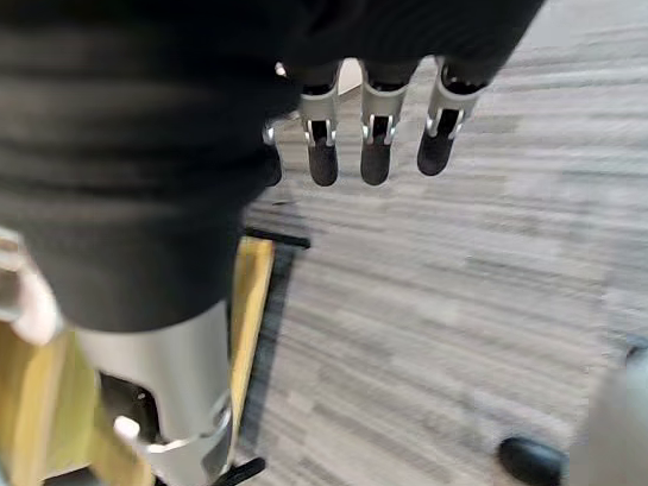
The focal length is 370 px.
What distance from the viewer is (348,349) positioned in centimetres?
77.4

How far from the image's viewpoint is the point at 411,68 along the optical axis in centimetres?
10.0

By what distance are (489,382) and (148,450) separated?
2.116 ft

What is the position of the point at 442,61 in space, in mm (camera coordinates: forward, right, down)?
(91, 28, -43)

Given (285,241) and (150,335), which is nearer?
(150,335)

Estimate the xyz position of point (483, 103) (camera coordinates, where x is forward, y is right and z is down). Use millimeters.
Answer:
(642, 264, -231)

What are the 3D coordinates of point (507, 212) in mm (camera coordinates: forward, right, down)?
(614, 291, -49)

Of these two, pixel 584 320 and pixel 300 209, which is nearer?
pixel 584 320

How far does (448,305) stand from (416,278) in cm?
7.4

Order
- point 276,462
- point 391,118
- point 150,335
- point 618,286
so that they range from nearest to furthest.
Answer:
point 150,335 → point 391,118 → point 618,286 → point 276,462

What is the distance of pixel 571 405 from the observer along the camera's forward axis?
0.548m

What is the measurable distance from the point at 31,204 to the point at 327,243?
776 mm

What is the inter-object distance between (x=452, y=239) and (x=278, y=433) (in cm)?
60.2

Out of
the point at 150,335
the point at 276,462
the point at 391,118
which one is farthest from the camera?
the point at 276,462

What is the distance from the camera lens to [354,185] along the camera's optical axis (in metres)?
0.790

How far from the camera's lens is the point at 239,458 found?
0.942m

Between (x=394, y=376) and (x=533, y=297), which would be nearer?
(x=533, y=297)

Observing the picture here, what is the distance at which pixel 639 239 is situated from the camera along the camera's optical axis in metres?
0.518

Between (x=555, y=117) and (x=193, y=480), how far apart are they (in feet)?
2.197

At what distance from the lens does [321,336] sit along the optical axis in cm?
81.6

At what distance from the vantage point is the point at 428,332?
2.219 ft

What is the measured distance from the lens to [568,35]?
1.893ft

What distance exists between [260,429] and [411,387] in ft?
1.409
